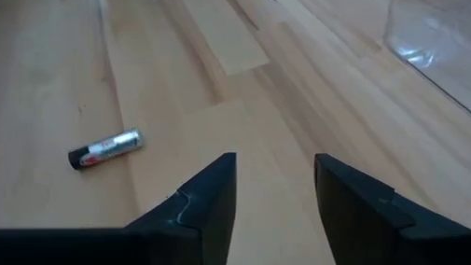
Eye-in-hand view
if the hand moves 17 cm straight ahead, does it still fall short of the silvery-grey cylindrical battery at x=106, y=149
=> No.
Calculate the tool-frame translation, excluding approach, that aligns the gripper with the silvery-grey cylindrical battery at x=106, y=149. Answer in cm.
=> left: 10.5; down: 4.0
